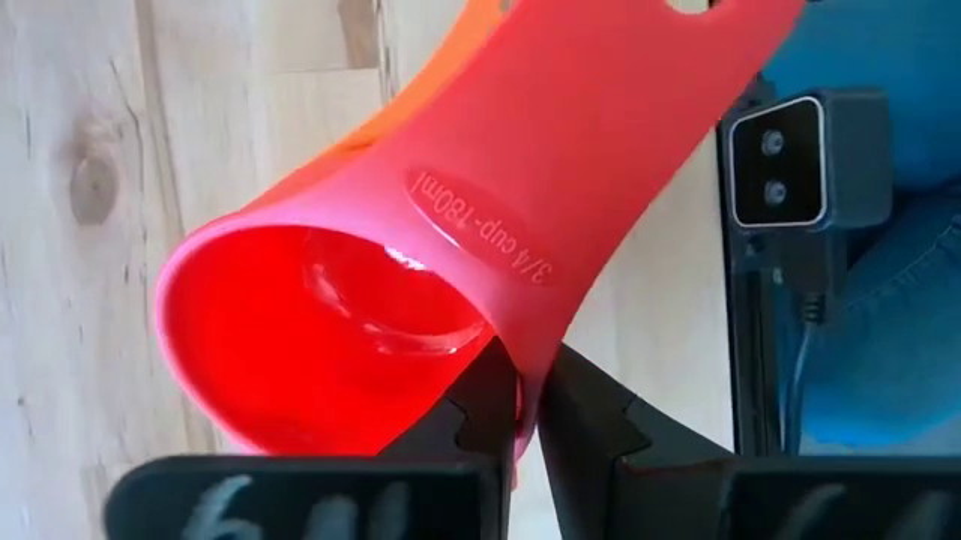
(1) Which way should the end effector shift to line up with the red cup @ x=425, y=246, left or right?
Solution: left
